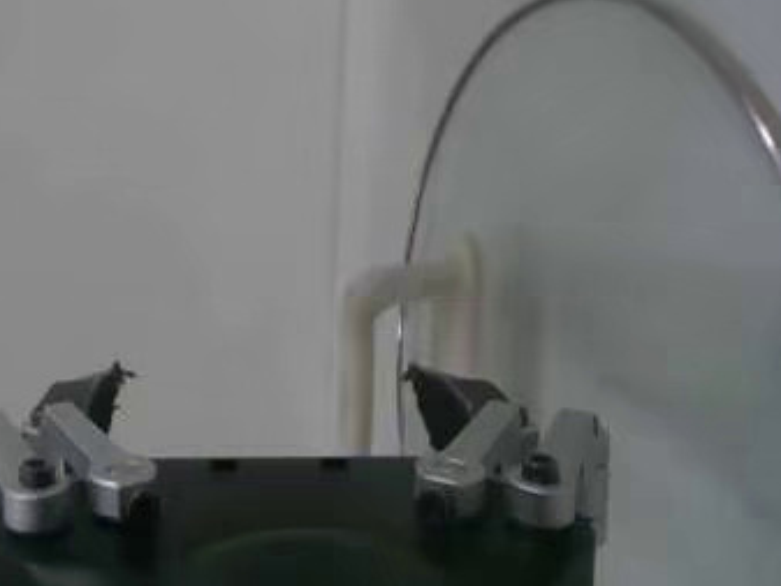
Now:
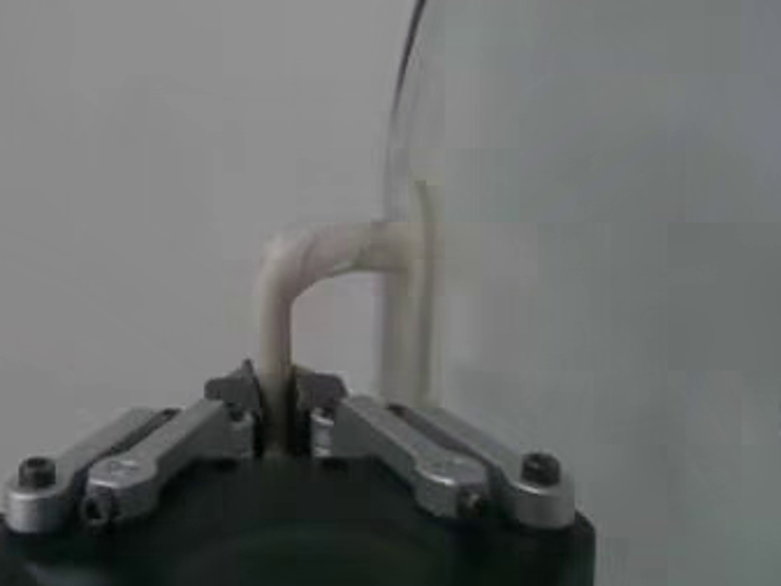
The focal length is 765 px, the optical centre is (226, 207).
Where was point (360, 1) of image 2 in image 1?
[263, 129]
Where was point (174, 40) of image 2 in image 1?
[101, 160]
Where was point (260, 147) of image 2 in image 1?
[175, 254]
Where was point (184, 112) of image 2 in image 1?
[107, 223]
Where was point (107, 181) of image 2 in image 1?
[37, 283]
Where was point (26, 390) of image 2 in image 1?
out of view
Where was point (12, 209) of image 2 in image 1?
out of view
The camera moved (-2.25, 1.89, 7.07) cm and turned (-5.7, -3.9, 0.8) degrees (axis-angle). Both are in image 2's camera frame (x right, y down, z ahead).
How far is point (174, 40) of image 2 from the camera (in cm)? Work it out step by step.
Match in image 1: (101, 160)
Lens distortion: small
Corrected for the turn = (101, 160) rotated by (5.7, 3.9, -0.8) degrees = (152, 85)
Disparity in y = 85 - 40 = 45 px
Pixels from centre = 85 - 207 = -122 px
Depth = (focal length * move down - pixels from centre * move ahead) / disparity = (765 * 1.89 - (-122) * 7.07) / 45 = (1445.85 - (-862.54)) / 45 = 2308.39 / 45 = 51.3 cm
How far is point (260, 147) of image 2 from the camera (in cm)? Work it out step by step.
Match in image 1: (175, 254)
Lens distortion: small
Corrected for the turn = (175, 254) rotated by (5.7, 3.9, -0.8) degrees = (227, 178)
Disparity in x = 227 - 260 = -33 px
Pixels from centre = 227 - 226 = 1 px
Depth = (focal length * move right - pixels from centre * move ahead) / disparity = (765 * (-2.25) - 1 * 7.07) / (-33) = (-1721.25 - 7.07) / (-33) = -1728.32 / (-33) = 52.4 cm
